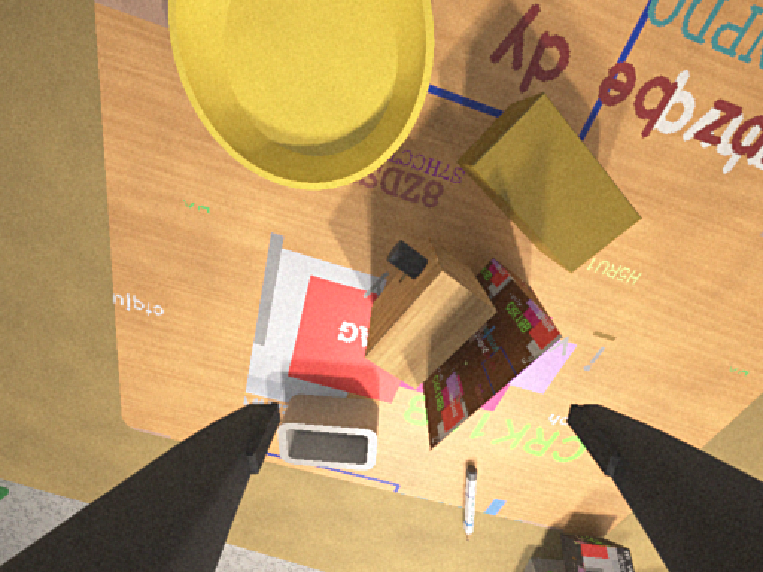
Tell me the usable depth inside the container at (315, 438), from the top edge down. 2.2 centimetres
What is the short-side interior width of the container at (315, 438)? 3.3 centimetres
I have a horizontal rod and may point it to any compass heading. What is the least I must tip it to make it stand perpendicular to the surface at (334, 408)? 0 deg
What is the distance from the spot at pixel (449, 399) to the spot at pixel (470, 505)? 20.7 centimetres
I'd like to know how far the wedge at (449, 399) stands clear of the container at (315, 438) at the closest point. 6.8 centimetres
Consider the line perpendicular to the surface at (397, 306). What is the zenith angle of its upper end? 90 deg
